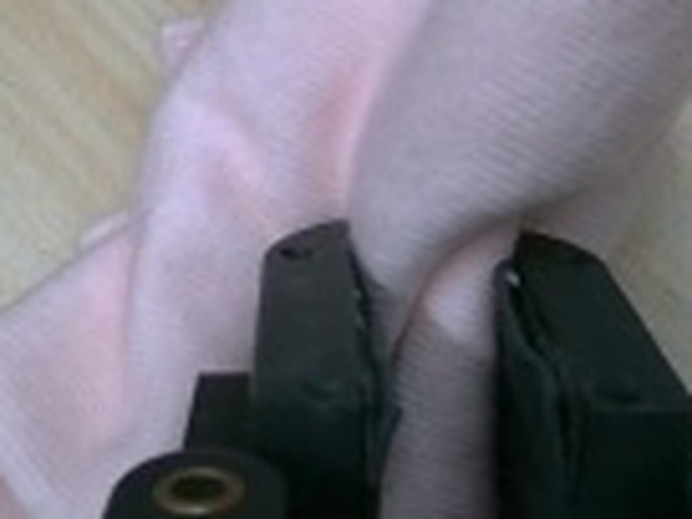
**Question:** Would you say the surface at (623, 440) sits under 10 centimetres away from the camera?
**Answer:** Yep.

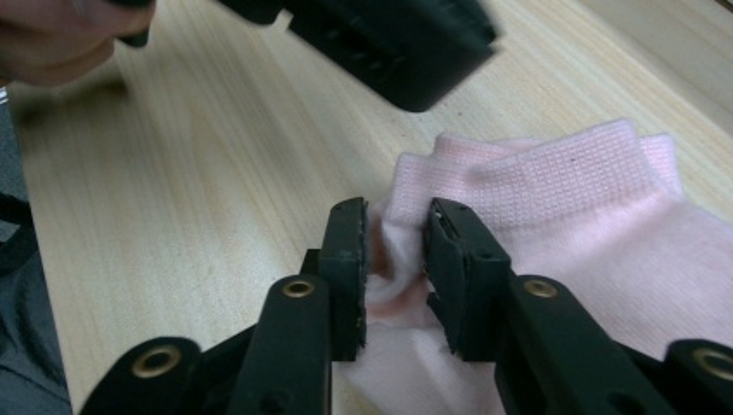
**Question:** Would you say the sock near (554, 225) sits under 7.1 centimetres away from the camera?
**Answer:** Nope.

